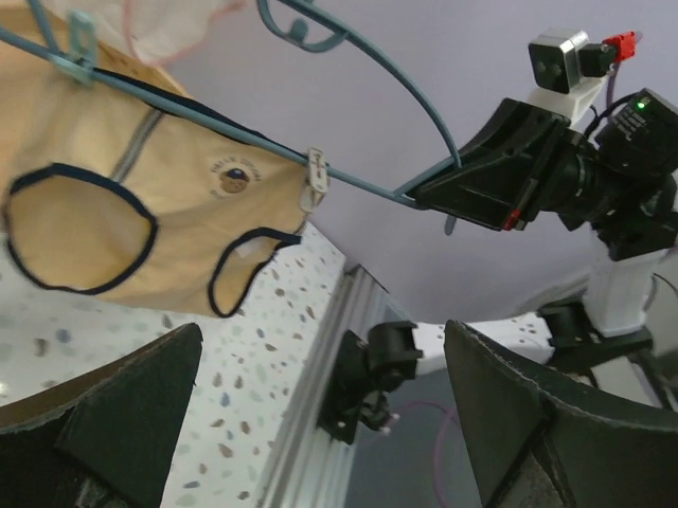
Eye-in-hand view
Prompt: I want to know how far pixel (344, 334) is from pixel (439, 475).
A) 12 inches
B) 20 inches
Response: A

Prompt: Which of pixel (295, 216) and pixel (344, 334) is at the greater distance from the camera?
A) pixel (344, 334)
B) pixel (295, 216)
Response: A

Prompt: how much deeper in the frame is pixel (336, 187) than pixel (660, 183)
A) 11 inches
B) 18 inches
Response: B

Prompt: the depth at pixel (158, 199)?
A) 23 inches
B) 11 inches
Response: B

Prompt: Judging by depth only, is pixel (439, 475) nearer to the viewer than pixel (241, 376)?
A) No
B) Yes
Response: A

